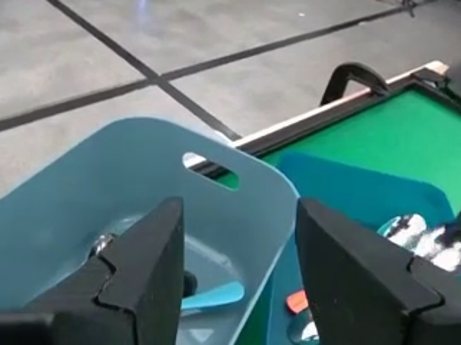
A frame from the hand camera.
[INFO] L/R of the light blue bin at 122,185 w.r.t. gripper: left
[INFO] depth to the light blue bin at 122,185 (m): 0.43
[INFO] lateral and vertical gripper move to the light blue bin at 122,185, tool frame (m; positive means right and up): -0.08, -0.13
